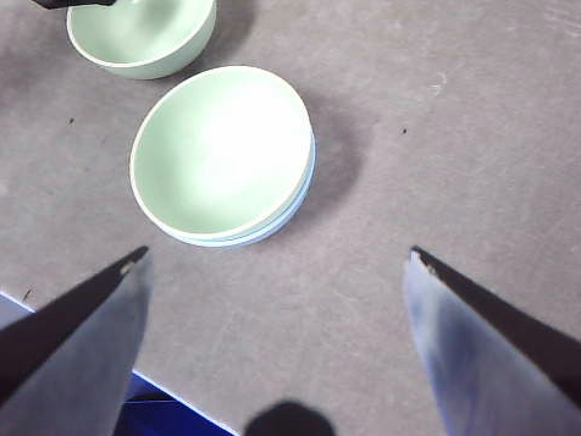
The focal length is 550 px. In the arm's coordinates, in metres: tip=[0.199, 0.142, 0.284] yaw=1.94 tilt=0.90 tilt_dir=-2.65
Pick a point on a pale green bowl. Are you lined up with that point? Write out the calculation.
Pale green bowl: at (220, 153)
Spot straight below the gripper: (335, 393)
Offset right in the image ≈ -0.087 m
Offset up in the image ≈ 0.182 m
Image right, in the arm's axes = (cos(yaw), sin(yaw)) = (cos(1.94), sin(1.94)) = (-0.361, 0.933)
Image up, in the arm's axes = (-sin(yaw), cos(yaw)) = (-0.933, -0.361)
Move = offset right × image right + offset up × image up = -0.087 × (-0.361, 0.933) + 0.182 × (-0.933, -0.361) = (-0.138, -0.147) m
Goal = tip + move = (0.199, 0.142) + (-0.138, -0.147) = (0.061, -0.005) m
Distance to move = √((-0.138)² + (-0.147)²) = 0.202 m
Lined up (within 0.02 m)? 0.202 ≥ 0.02, so no
